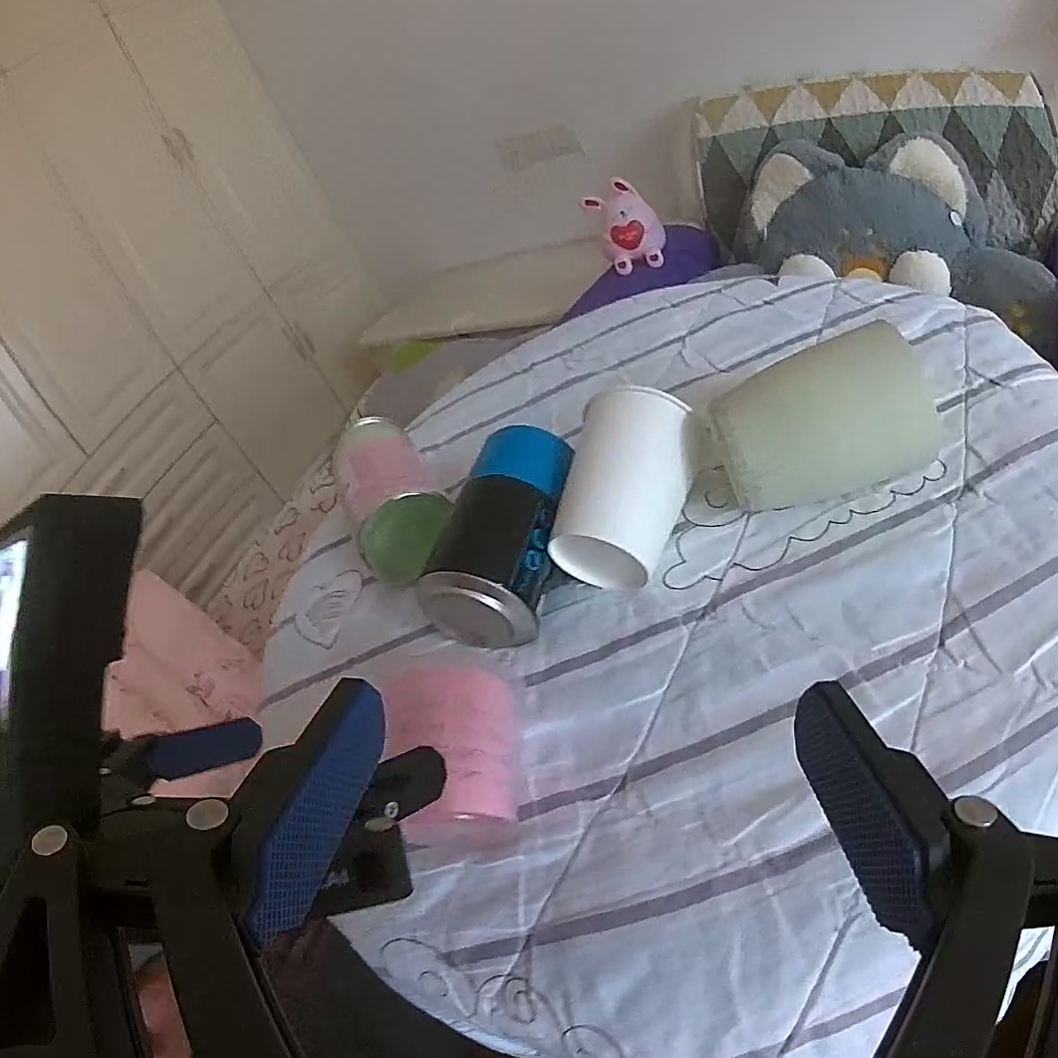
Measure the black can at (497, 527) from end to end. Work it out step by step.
Real size ≈ 12.5 cm
Endpoints: (467, 642), (524, 426)
Size in the image = √((524 - 467)² + (642 - 426)²) = 223 px
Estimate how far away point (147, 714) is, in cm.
74.5
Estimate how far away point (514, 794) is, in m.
0.232
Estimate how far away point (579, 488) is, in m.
0.305
